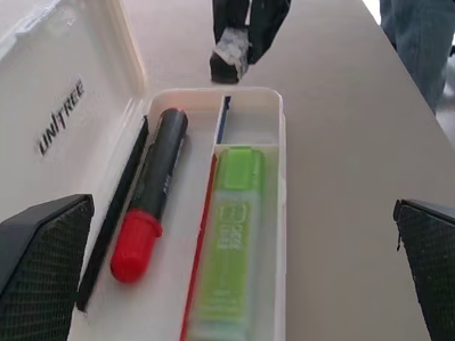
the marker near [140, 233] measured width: 1.7 cm
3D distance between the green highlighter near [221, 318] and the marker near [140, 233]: 6.1 cm
